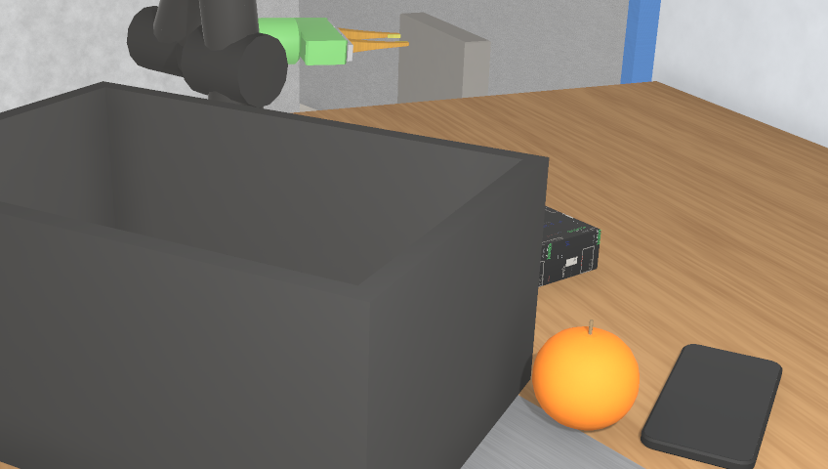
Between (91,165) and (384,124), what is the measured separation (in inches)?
22.90

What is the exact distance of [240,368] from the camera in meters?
0.567

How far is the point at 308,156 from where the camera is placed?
805 millimetres

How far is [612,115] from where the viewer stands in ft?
4.852

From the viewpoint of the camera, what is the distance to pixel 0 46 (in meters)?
4.138

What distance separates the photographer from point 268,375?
1.840ft

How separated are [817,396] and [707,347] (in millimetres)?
88

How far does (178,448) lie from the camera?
607 millimetres

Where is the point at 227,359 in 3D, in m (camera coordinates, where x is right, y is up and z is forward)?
(-0.097, -0.065, 0.569)

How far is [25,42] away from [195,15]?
3.375 metres

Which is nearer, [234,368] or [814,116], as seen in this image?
[234,368]

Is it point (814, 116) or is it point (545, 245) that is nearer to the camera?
point (545, 245)

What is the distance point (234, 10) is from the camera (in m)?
1.022

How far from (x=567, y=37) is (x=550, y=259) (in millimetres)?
2743

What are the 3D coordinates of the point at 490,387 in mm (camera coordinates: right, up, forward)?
(50, -100, 716)

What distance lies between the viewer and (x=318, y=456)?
0.564m

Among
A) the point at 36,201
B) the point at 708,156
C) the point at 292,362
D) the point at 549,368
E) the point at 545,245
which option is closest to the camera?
the point at 292,362
